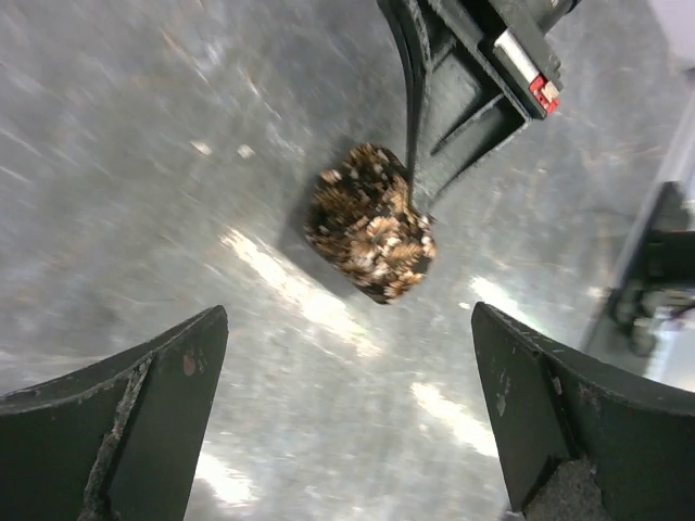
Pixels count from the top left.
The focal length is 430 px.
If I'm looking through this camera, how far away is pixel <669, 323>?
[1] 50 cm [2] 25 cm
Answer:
1
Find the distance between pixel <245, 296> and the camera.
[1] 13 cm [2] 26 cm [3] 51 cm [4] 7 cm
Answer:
2
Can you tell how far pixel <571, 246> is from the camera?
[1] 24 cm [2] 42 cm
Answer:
2
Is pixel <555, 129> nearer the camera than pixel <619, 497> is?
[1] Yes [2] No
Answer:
2
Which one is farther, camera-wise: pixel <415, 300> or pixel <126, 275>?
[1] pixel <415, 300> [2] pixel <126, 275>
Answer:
1
